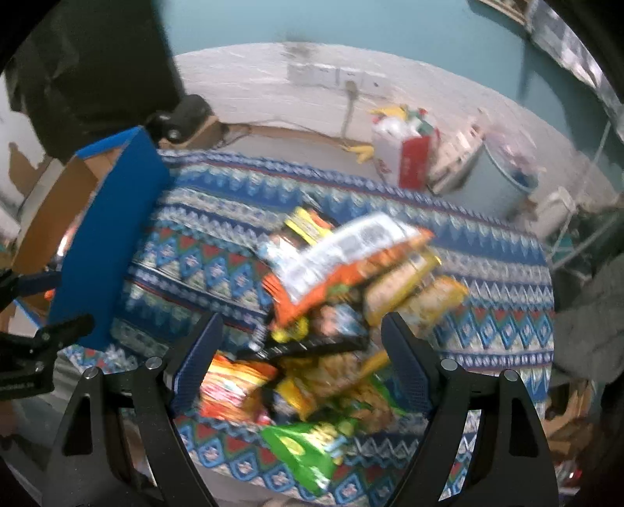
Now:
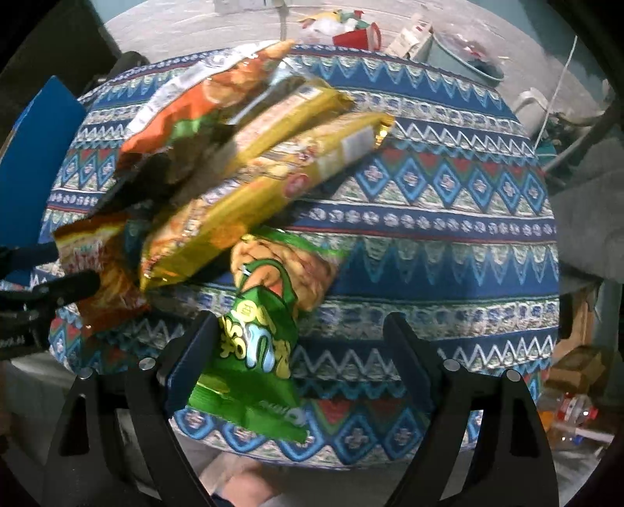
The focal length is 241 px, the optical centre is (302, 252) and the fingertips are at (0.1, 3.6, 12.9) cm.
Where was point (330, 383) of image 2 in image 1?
[370, 458]
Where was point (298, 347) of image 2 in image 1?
[353, 437]
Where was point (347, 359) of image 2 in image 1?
[384, 444]
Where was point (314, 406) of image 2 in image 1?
[360, 471]
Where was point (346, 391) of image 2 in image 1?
[380, 463]
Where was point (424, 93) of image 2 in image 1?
[486, 251]
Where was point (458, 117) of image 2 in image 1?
[505, 272]
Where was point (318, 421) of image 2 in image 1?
[361, 480]
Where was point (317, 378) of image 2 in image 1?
[363, 455]
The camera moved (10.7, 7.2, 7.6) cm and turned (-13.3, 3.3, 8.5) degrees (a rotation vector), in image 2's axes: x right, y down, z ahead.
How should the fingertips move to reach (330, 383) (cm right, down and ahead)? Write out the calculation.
Match in image 1: (370, 458)
Lens distortion: too large to triangulate
Estimated depth ≈ 14.4 cm
Right of the camera ≈ 1.9 cm
Down from the camera ≈ 8.8 cm
Offset = (right, down, depth) - fingertips = (1.9, 8.8, 14.4) - (0.1, 3.6, 12.9) = (1.8, 5.2, 1.5) cm
Between the fingers? no
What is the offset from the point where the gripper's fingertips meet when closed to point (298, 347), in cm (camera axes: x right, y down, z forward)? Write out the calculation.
Match in image 1: (353, 437)
Lens distortion: too large to triangulate
Estimated depth ≈ 15.7 cm
Right of the camera ≈ -0.3 cm
Down from the camera ≈ 6.6 cm
Offset = (right, down, depth) - fingertips = (-0.3, 6.6, 15.7) - (0.1, 3.6, 12.9) = (-0.4, 3.0, 2.8) cm
Between the fingers? no
